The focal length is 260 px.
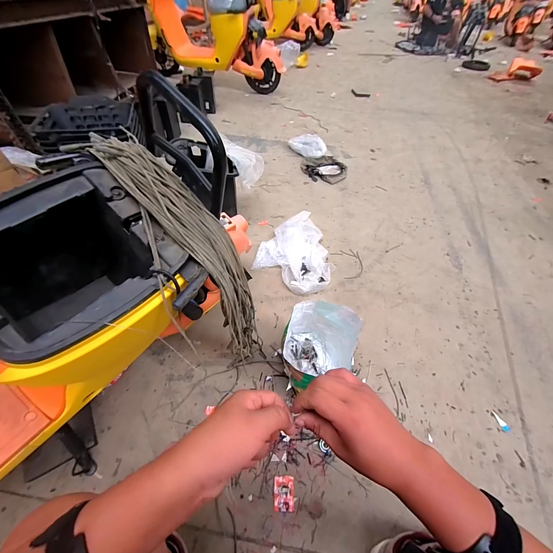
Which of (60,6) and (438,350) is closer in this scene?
(438,350)

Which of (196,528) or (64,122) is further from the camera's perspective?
(64,122)

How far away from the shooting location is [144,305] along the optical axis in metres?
0.391

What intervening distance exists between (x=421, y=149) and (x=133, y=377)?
235.5cm

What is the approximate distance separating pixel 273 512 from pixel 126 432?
1.479 ft

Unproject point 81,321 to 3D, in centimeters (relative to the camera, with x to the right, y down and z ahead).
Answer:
(-26.6, 6.2, 35.2)

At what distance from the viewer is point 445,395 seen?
0.843 meters

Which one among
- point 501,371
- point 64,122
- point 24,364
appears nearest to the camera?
point 24,364

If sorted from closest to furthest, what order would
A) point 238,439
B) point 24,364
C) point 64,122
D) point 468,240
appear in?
point 238,439 → point 24,364 → point 64,122 → point 468,240

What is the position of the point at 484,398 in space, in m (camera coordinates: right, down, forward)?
(0.687, 0.404, 0.850)

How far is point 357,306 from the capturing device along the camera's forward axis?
1045 millimetres

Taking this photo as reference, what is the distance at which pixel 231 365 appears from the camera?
0.859m

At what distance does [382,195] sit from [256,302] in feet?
3.586

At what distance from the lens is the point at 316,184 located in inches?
63.86

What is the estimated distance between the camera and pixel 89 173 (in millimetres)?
427

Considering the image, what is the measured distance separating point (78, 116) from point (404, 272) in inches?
60.59

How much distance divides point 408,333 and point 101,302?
0.996m

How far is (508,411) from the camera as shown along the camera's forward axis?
0.829 meters

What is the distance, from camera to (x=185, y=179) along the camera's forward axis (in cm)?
46.0

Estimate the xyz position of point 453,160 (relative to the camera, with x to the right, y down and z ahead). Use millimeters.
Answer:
(1294, -849, 1883)

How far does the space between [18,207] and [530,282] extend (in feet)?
5.754

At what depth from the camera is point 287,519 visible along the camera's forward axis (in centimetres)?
63.8
